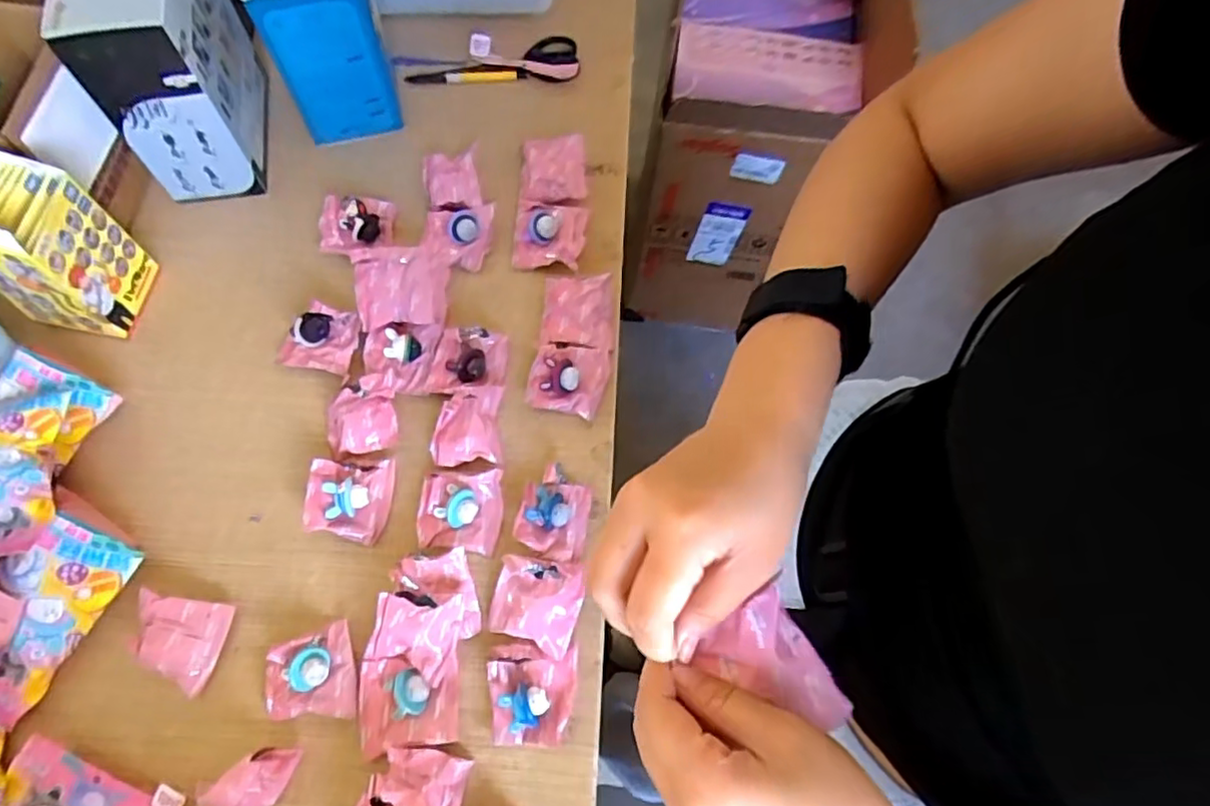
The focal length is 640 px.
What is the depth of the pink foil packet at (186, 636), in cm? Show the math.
Edge pixels: (208, 600), (190, 698)
Real size ≈ 8.2 cm
Apparent size = sqrt((208 - 190)^2 + (698 - 600)^2) = 100 px
Distance = focal length * real size / apparent size = 640 * 8.2 / 100 = 52.5 cm
